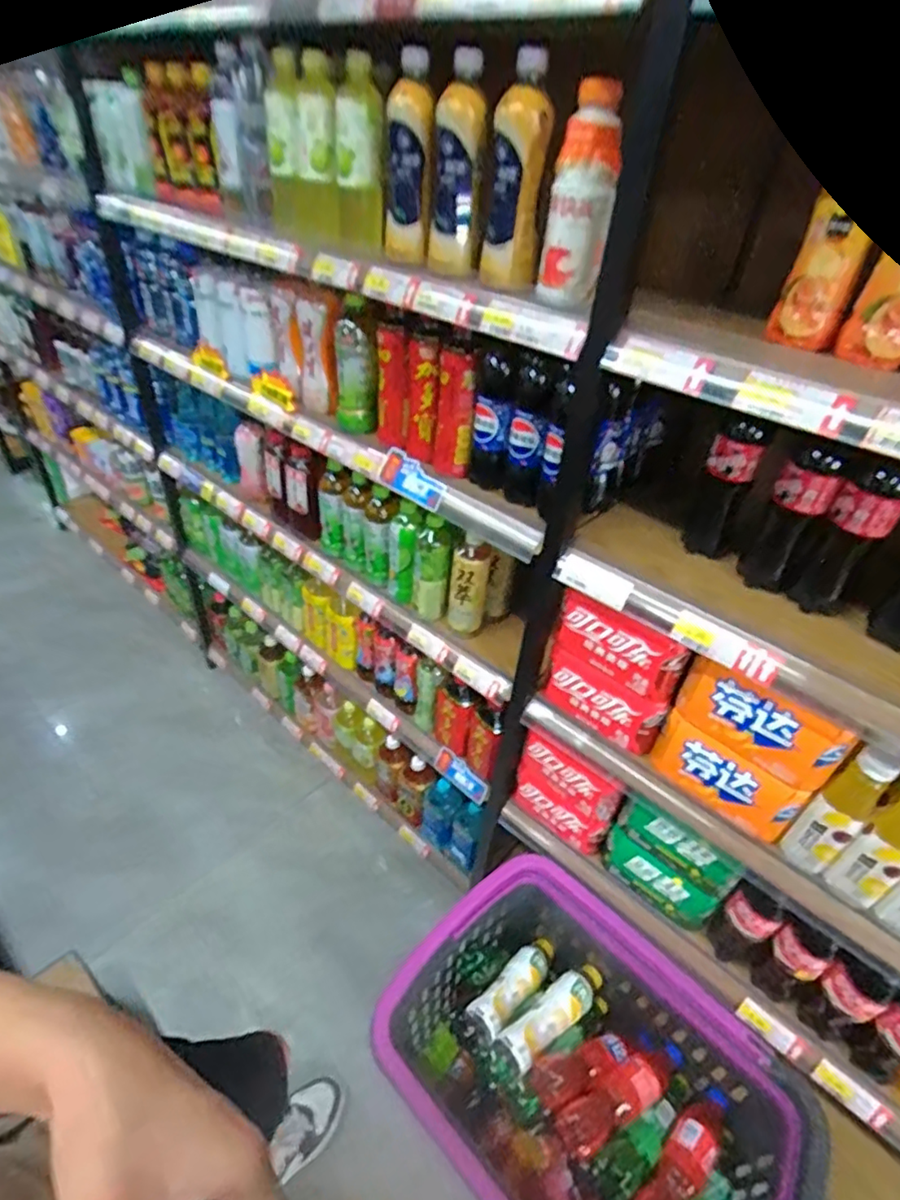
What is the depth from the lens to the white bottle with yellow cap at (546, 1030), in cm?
102.8
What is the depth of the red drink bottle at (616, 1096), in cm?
95.0
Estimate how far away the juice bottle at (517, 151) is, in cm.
66.6
